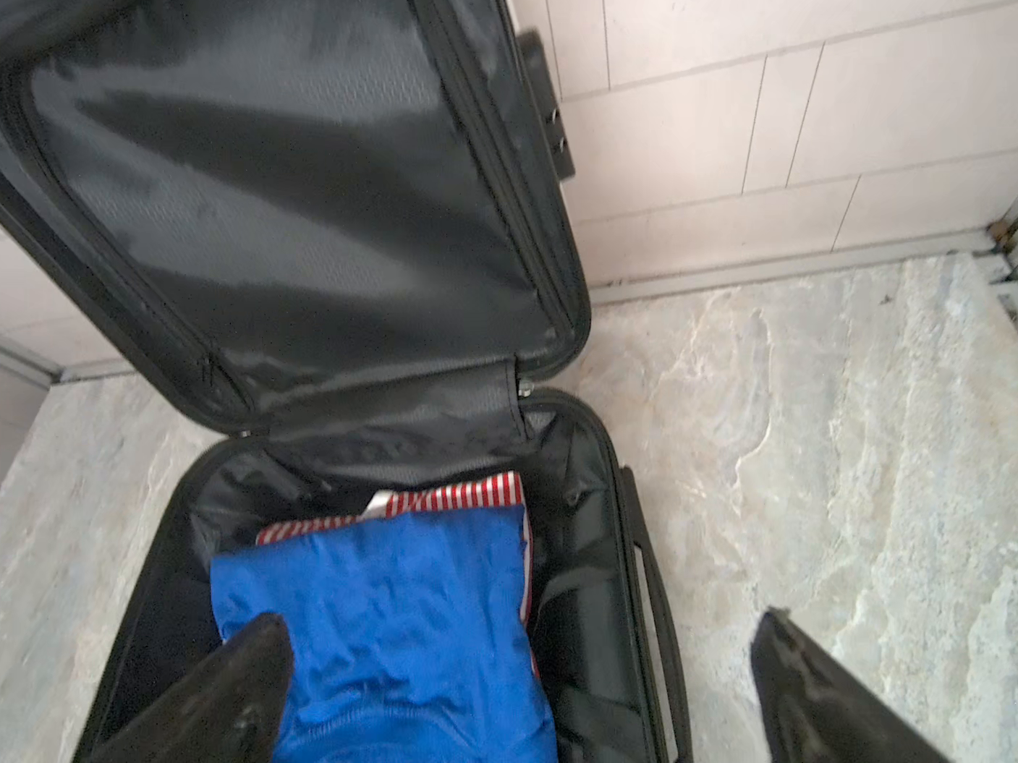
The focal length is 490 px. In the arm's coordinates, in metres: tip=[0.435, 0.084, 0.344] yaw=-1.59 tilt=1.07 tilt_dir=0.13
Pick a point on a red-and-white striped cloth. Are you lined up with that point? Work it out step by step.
Red-and-white striped cloth: pixel (497, 489)
Spot straight below the gripper: (612, 686)
Error right in the picture ≈ -0.080 m
Error up in the picture ≈ 0.131 m
Picture right, in the arm's axes = (cos(yaw), sin(yaw)) = (cos(-1.59), sin(-1.59)) = (-0.019, -1.000)
Picture up, in the arm's axes = (-sin(yaw), cos(yaw)) = (1.000, -0.019)
Move = error right × picture right + error up × picture up = -0.080 × (-0.019, -1.000) + 0.131 × (1.000, -0.019) = (0.133, 0.078) m
New position = tip + move = (0.435, 0.084) + (0.133, 0.078) = (0.568, 0.162) m
Distance to move = √(0.133² + 0.078²) = 0.154 m
Lined up (within 0.02 m)? 0.154 ≥ 0.02, so no
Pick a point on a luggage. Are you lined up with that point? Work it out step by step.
Luggage: pixel (231, 95)
Spot straight below the gripper: (612, 686)
Error right in the picture ≈ -0.173 m
Error up in the picture ≈ 0.284 m
Picture right, in the arm's axes = (cos(yaw), sin(yaw)) = (cos(-1.59), sin(-1.59)) = (-0.019, -1.000)
Picture up, in the arm's axes = (-sin(yaw), cos(yaw)) = (1.000, -0.019)
Move = error right × picture right + error up × picture up = -0.173 × (-0.019, -1.000) + 0.284 × (1.000, -0.019) = (0.287, 0.168) m
New position = tip + move = (0.435, 0.084) + (0.287, 0.168) = (0.722, 0.252) m
Distance to move = √(0.287² + 0.168²) = 0.333 m
Lined up (within 0.02 m)? 0.333 ≥ 0.02, so no
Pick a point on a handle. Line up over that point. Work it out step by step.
Handle: pixel (666, 631)
Spot straight below the gripper: (612, 686)
Error right in the picture ≈ 0.037 m
Error up in the picture ≈ 0.026 m
Picture right, in the arm's axes = (cos(yaw), sin(yaw)) = (cos(-1.59), sin(-1.59)) = (-0.019, -1.000)
Picture up, in the arm's axes = (-sin(yaw), cos(yaw)) = (1.000, -0.019)
Move = error right × picture right + error up × picture up = 0.037 × (-0.019, -1.000) + 0.026 × (1.000, -0.019) = (0.025, -0.037) m
New position = tip + move = (0.435, 0.084) + (0.025, -0.037) = (0.460, 0.047) m
Distance to move = √(0.025² + (-0.037)²) = 0.045 m
Lined up before the move (within 0.02 m)? 0.045 ≥ 0.02, so no
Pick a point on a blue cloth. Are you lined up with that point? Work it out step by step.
Blue cloth: pixel (396, 598)
Spot straight below the gripper: (612, 686)
Error right in the picture ≈ -0.157 m
Error up in the picture ≈ 0.058 m
Picture right, in the arm's axes = (cos(yaw), sin(yaw)) = (cos(-1.59), sin(-1.59)) = (-0.019, -1.000)
Picture up, in the arm's axes = (-sin(yaw), cos(yaw)) = (1.000, -0.019)
Move = error right × picture right + error up × picture up = -0.157 × (-0.019, -1.000) + 0.058 × (1.000, -0.019) = (0.061, 0.156) m
New position = tip + move = (0.435, 0.084) + (0.061, 0.156) = (0.496, 0.240) m
Distance to move = √(0.061² + 0.156²) = 0.168 m
Lined up (within 0.02 m)? 0.168 ≥ 0.02, so no
